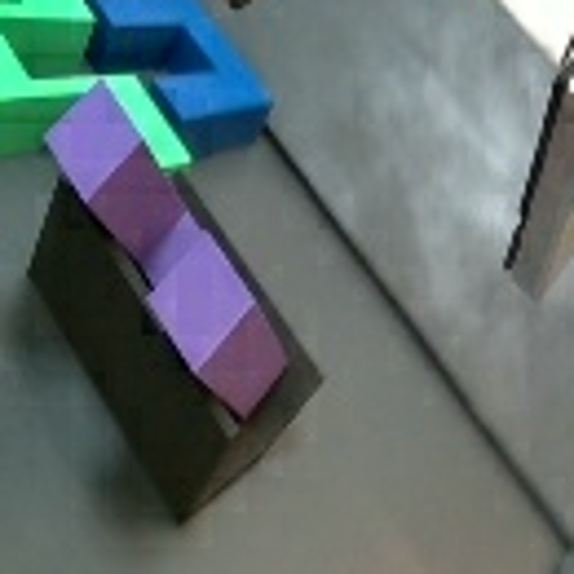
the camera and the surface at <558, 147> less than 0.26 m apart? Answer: Yes
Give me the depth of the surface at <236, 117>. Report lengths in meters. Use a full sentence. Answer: The surface at <236, 117> appears at a camera distance of 0.477 m.
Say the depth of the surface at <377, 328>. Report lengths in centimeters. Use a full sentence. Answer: Relative to the camera, the surface at <377, 328> sits at a depth of 47.4 cm.
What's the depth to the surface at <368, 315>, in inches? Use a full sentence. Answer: The surface at <368, 315> has a depth from the camera of 18.7 in.
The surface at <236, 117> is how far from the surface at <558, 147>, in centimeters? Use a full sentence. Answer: The distance separating the surface at <558, 147> and the surface at <236, 117> is roughly 38.7 cm.
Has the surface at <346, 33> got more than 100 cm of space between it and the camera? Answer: No
